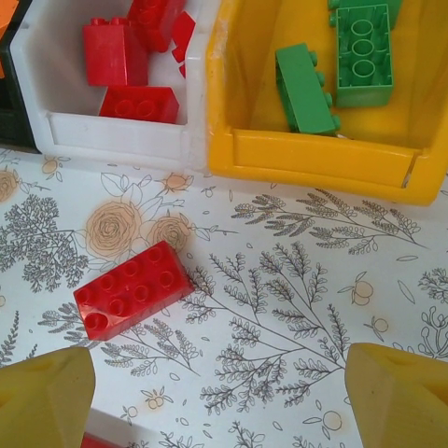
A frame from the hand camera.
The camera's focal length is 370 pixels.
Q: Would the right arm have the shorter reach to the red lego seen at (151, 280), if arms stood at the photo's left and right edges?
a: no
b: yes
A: a: no
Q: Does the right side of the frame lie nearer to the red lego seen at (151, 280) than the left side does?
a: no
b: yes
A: a: no
